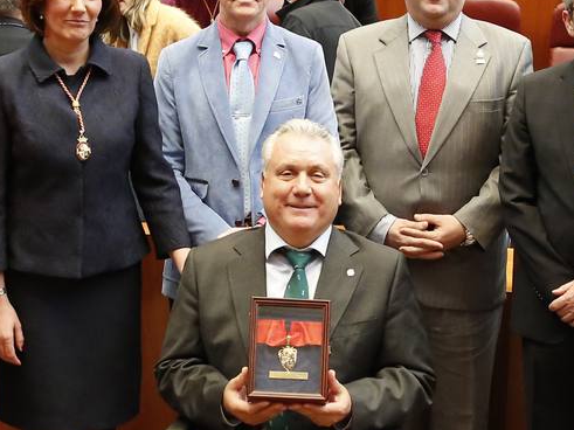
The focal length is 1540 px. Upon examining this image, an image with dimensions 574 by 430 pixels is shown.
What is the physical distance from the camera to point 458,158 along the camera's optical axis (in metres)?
3.33

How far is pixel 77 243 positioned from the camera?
3098mm

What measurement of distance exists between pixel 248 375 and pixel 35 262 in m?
0.68

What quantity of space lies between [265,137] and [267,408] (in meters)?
0.86

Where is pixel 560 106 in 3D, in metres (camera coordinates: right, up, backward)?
(0.55, 0.22, -3.15)

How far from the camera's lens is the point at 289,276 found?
9.34ft

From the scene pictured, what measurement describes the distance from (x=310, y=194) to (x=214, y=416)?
0.43 meters

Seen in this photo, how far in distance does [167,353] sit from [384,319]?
1.32ft

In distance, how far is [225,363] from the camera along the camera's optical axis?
2801 millimetres

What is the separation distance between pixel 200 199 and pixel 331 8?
141 cm

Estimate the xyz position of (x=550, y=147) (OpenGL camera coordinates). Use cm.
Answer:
(53, 13, -315)

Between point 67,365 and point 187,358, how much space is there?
42 centimetres

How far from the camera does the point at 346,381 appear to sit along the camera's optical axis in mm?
2793

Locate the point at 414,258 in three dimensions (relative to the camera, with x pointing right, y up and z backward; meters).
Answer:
(0.28, -0.10, -3.37)

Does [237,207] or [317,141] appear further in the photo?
[237,207]

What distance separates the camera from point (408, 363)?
2.82m

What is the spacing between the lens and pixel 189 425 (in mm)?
2789

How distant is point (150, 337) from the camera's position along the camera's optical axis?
370 centimetres

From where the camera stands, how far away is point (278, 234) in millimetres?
2849
